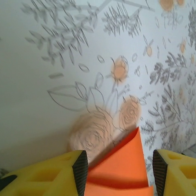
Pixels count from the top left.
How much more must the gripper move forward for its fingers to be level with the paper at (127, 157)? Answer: About 2.9 cm, forward only.
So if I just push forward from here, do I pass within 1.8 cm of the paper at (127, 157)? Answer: No.
